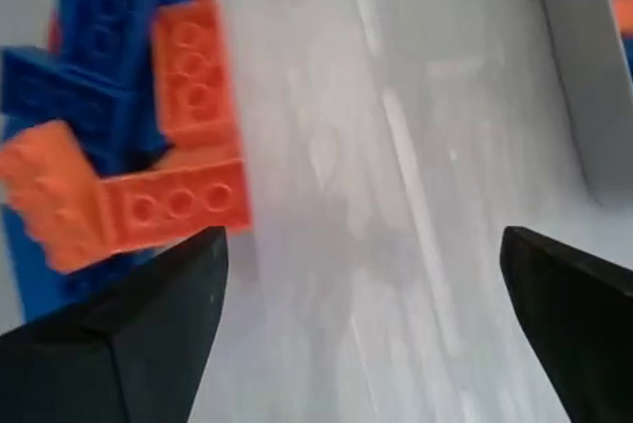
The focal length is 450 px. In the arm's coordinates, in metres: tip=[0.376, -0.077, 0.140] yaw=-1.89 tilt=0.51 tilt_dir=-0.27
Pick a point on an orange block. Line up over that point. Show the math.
Orange block: pixel (40, 167)
Where the gripper would land: (345, 249)
Offset right in the image ≈ -0.132 m
Offset up in the image ≈ 0.034 m
Image right, in the arm's axes = (cos(yaw), sin(yaw)) = (cos(-1.89), sin(-1.89)) = (-0.314, -0.949)
Image up, in the arm's axes = (-sin(yaw), cos(yaw)) = (0.949, -0.314)
Move = offset right * image right + offset up * image up = -0.132 * (-0.314, -0.949) + 0.034 * (0.949, -0.314) = (0.074, 0.115) m
Goal = tip + move = (0.376, -0.077) + (0.074, 0.115) = (0.450, 0.038) m
Length of the move = sqrt(0.074^2 + 0.115^2) = 0.137 m
Lined up before moving (within 0.02 m)? 0.137 >= 0.02, so no
